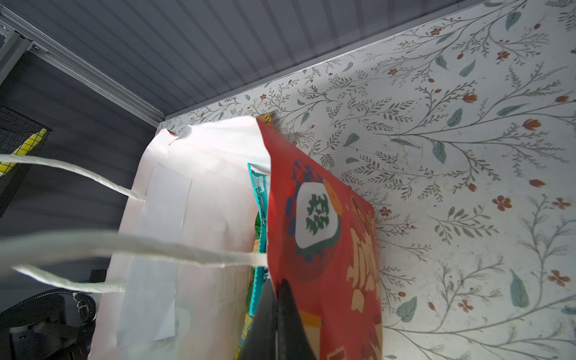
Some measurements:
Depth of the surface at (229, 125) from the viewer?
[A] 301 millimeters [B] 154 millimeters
B
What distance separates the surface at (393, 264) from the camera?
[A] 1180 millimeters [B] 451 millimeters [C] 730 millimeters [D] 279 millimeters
D
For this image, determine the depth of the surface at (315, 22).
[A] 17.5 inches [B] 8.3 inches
A
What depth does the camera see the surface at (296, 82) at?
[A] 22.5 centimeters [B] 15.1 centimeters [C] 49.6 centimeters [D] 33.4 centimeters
C
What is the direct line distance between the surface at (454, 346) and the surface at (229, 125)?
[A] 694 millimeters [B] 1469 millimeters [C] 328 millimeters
C
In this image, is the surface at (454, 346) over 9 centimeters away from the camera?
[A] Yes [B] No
A
